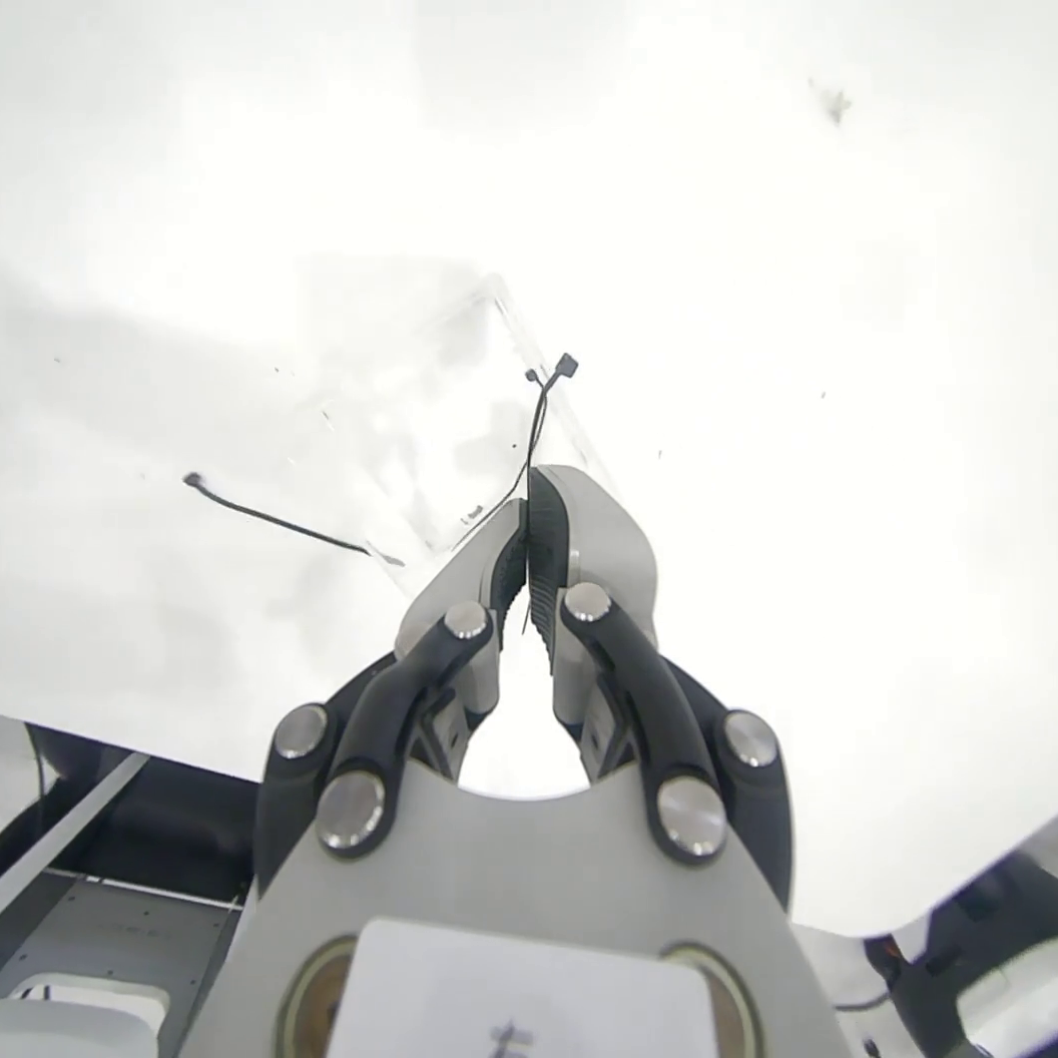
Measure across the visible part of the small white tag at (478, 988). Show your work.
Real size ≈ 3.7 cm
Edges: (346, 988), (706, 988)
Size in the image = 706 - 346 = 360 px
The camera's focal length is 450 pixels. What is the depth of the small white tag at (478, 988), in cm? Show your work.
Depth = focal length * real size / size in the image = 450 * 3.7 / 360 = 4.6 cm
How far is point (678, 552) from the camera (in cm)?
22.7
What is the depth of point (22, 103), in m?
0.14
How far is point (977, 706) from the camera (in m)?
0.29
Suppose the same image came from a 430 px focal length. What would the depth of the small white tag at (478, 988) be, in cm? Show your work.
Depth = focal length * real size / size in the image = 430 * 3.7 / 360 = 4.4 cm
